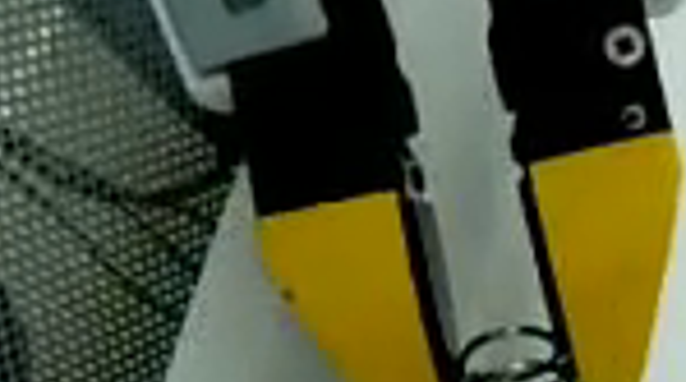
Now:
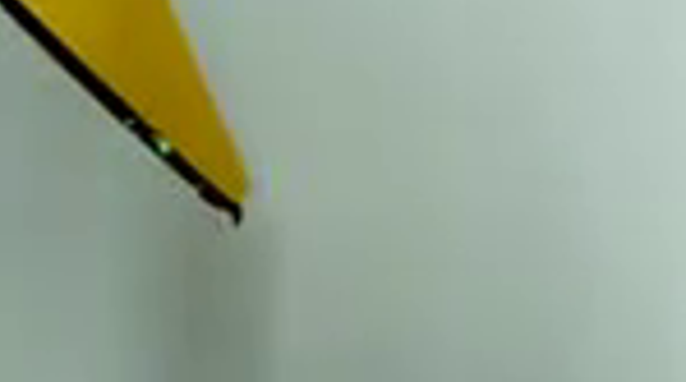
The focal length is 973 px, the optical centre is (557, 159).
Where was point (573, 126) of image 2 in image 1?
out of view
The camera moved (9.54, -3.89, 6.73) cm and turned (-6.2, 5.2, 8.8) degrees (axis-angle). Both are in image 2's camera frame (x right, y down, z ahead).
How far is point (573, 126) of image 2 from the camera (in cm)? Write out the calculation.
Match in image 1: out of view, so can't triangulate
Depth by eye: about 17.9 cm
